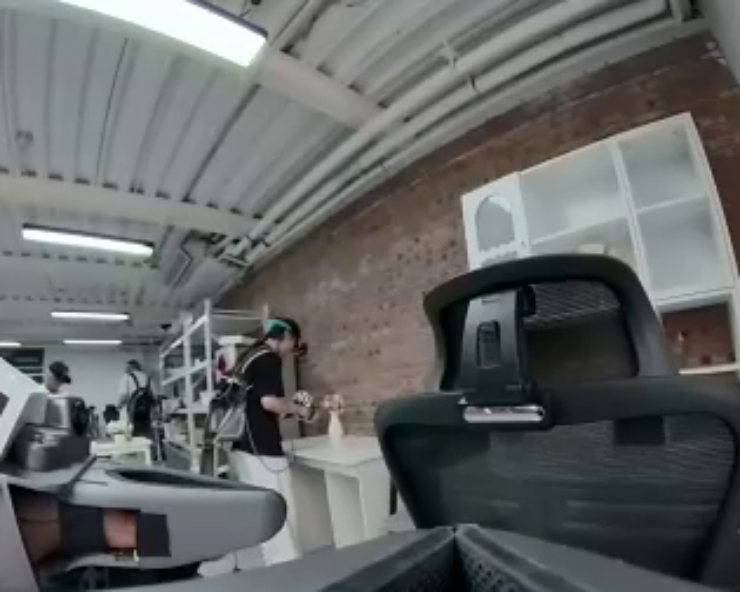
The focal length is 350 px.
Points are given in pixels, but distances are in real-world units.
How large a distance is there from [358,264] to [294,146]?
1051mm

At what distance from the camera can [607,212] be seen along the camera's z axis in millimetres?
1248

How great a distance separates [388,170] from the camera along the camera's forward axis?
97.54 inches

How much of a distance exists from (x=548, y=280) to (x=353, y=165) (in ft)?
7.401

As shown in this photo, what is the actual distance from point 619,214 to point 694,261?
1.173 ft

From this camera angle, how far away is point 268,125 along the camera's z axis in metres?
2.525

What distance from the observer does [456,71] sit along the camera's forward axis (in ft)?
5.227

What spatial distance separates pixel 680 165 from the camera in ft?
3.433

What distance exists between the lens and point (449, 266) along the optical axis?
2.014 meters

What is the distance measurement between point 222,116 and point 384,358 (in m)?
2.004

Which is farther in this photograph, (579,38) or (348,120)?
(348,120)

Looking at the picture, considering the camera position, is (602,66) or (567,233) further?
(602,66)

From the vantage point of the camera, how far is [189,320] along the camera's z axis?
13.174 feet

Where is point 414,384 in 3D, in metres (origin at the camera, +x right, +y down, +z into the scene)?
(0.263, 0.537, 2.114)

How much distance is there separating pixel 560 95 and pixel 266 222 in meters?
2.393

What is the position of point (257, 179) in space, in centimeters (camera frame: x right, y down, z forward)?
(-100.1, -102.0, 316.1)

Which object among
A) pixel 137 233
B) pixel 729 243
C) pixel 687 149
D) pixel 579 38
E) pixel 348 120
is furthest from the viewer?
pixel 137 233

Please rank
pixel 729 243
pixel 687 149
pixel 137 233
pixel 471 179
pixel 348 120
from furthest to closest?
1. pixel 137 233
2. pixel 348 120
3. pixel 471 179
4. pixel 687 149
5. pixel 729 243

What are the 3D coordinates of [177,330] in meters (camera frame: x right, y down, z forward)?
(-2.518, 0.382, 4.550)

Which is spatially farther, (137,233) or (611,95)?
(137,233)

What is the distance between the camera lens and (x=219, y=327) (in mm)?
3401

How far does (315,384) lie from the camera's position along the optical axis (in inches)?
118.45

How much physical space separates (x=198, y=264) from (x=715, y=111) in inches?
176.07
